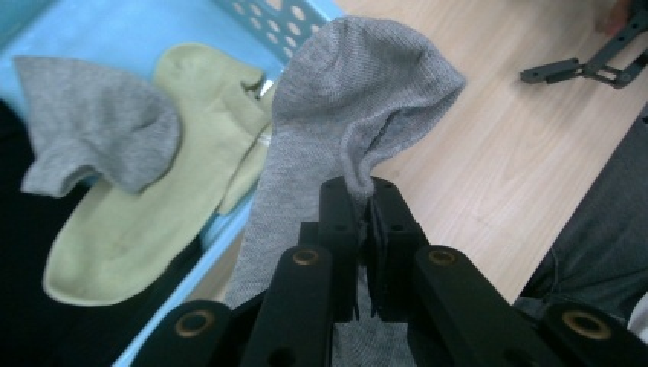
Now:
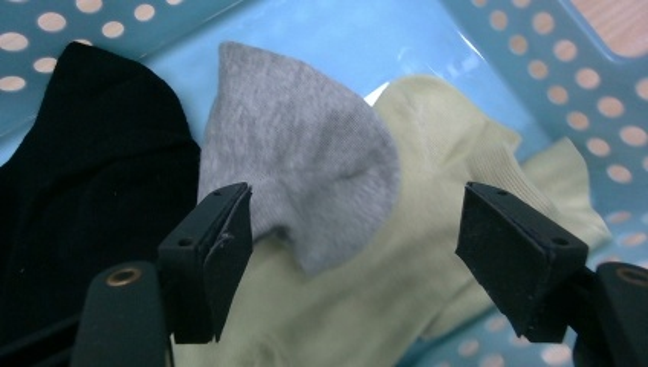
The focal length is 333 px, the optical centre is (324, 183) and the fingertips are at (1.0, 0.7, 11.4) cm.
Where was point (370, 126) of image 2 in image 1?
[140, 90]
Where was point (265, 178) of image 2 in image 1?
[70, 140]
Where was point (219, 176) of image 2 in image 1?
[46, 147]
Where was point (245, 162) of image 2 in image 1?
[56, 134]
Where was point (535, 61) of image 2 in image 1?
[251, 18]
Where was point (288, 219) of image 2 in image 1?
[91, 161]
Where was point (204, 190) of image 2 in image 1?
[38, 158]
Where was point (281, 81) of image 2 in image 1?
[62, 76]
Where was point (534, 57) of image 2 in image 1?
[249, 15]
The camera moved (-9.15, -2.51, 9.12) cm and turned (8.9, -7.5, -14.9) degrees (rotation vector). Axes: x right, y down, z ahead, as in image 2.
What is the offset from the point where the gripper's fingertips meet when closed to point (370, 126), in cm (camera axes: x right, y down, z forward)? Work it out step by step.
Match in image 1: (140, 90)
Lens distortion: small
Without the rotation = (140, 90) rotated by (-8.9, 7.5, 14.9) degrees = (219, 113)
Disparity in x = 219 − 370 = -151 px
Pixels from centre = 219 − 324 = -105 px
Depth = (focal length × move right − pixels from centre × move ahead) ÷ disparity = (333 × (-9.15) − (-105) × 9.12) ÷ (-151) = (-3046.95 − (-957.6)) ÷ (-151) = -2089.35 ÷ (-151) = 13.8 cm
Right of the camera = (x − centre x) × depth ÷ focal length = (370 − 324) × 13.8 ÷ 333 = 1.9 cm
Down from the camera = (y − centre y) × depth ÷ focal length = (126 − 183) × 13.8 ÷ 333 = -2.4 cm
From the fingertips = (right, down, depth) − fingertips = (1.9, -2.4, 13.8) − (1.0, 0.7, 11.4) = (0.9, -3.1, 2.4) cm
Would closing now pinch that exact spot? no
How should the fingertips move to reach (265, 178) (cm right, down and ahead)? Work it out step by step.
Match in image 1: (70, 140)
Lens distortion: small
Without the rotation = (70, 140) rotated by (-8.9, 7.5, 14.9) degrees = (148, 141)
Disparity in x = 148 − 265 = -117 px
Pixels from centre = 148 − 324 = -176 px
Depth = (focal length × move right − pixels from centre × move ahead) ÷ disparity = (333 × (-9.15) − (-176) × 9.12) ÷ (-117) = (-3046.95 − (-1605.12)) ÷ (-117) = -1441.83 ÷ (-117) = 12.3 cm
Right of the camera = (x − centre x) × depth ÷ focal length = (265 − 324) × 12.3 ÷ 333 = -2.2 cm
Down from the camera = (y − centre y) × depth ÷ focal length = (178 − 183) × 12.3 ÷ 333 = -0.2 cm
From the fingertips = (right, down, depth) − fingertips = (-2.2, -0.2, 12.3) − (1.0, 0.7, 11.4) = (-3.2, -0.9, 0.9) cm
Would closing now pinch that exact spot? maybe
